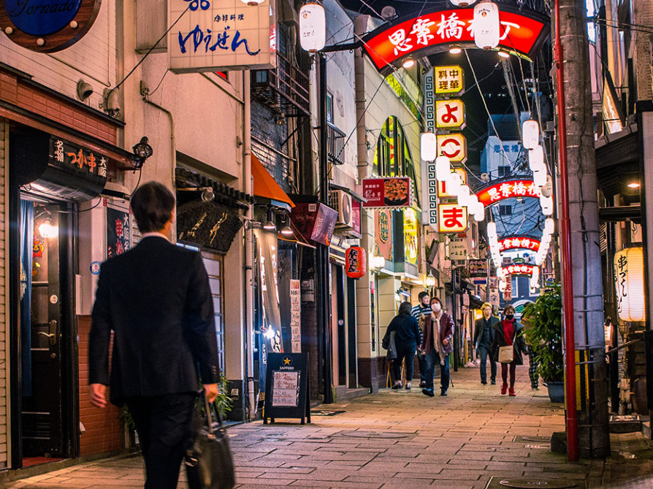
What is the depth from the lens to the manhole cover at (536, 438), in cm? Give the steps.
Edges: (522, 438), (550, 439)
Physical span across the line of sight ≈ 38.2 cm
Span in the image = sqrt((550 - 522)^2 + (439 - 438)^2) = 28 px
Focal length ≈ 870 px
Distance = focal length * physical span / span in the image = 870 * 38.2 / 28 = 1186.9 cm
